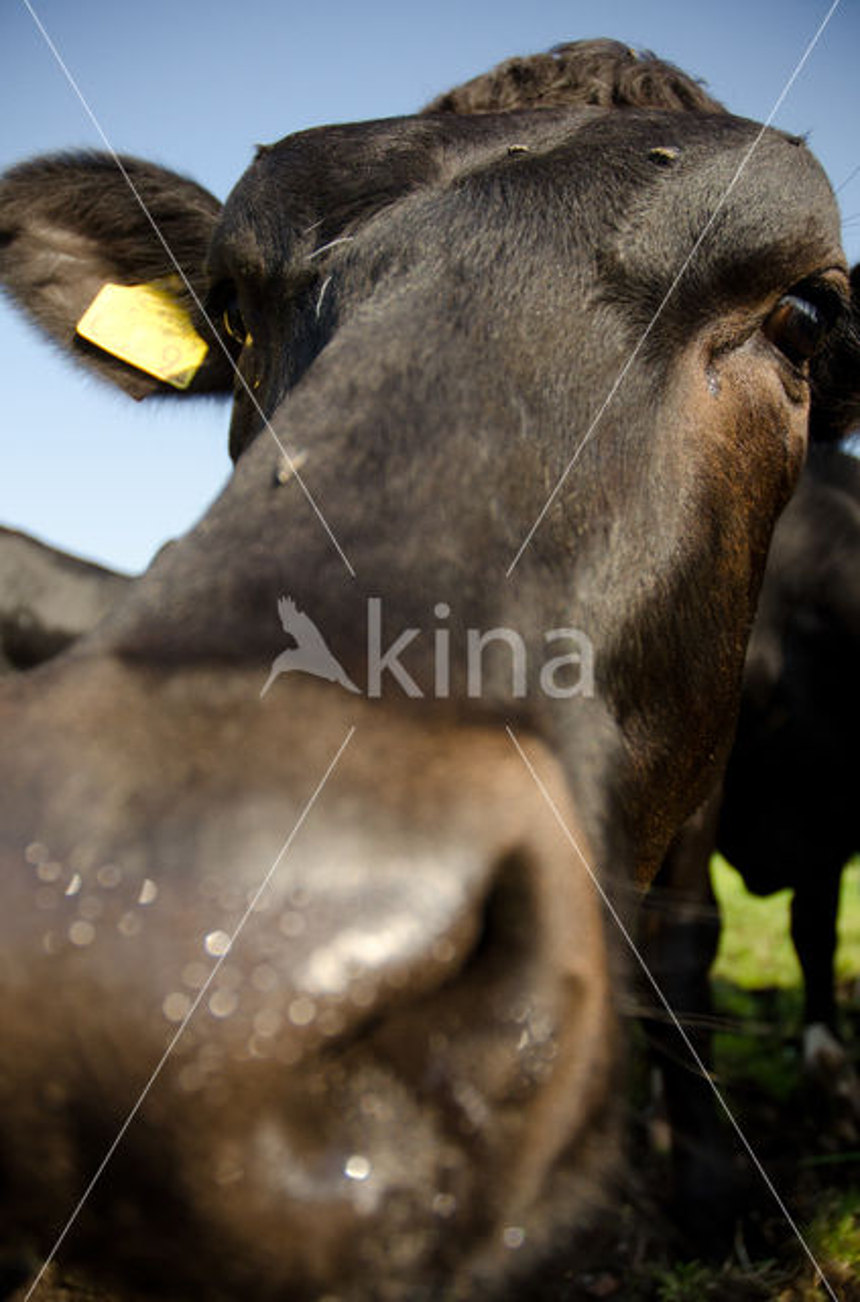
**The yellow ear tag width in m?**
0.055 metres

**what is distance of the yellow ear tag to the camera
In m, please.**
0.623 metres

